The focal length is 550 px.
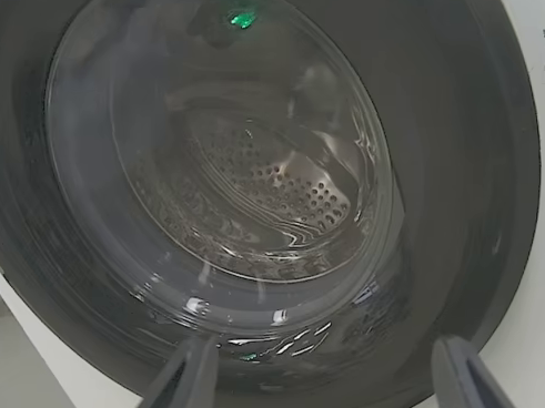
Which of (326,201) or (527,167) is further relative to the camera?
(326,201)

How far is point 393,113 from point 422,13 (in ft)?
0.204

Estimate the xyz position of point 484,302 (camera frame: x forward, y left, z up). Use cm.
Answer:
(33.8, -13.4, -6.2)

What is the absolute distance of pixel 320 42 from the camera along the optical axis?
365 millimetres

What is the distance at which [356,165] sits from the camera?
409mm

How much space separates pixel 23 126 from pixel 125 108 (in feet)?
0.256

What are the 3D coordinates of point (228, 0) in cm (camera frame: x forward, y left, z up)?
(37.4, 2.8, 13.1)

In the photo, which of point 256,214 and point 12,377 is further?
point 12,377

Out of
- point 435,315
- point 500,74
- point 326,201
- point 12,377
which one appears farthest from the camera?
point 12,377

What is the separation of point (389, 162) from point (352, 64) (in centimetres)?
6.9

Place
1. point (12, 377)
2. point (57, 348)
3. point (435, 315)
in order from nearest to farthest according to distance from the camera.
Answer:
point (435, 315)
point (57, 348)
point (12, 377)

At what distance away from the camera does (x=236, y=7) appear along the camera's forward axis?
37.5 cm

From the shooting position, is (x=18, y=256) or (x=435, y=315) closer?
(x=435, y=315)

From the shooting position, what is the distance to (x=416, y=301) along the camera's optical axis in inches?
14.75

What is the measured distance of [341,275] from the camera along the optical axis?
0.445 metres

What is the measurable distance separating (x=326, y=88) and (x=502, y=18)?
133mm

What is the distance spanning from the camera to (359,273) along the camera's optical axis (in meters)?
0.431

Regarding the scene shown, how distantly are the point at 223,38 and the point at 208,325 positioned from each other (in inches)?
9.66

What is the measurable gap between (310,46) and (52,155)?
230mm

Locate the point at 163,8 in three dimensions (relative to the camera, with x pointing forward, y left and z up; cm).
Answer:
(38.9, 7.2, 13.1)

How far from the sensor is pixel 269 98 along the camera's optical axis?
1.351 feet

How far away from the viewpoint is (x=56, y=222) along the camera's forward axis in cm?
47.8

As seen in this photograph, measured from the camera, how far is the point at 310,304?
46.1 centimetres
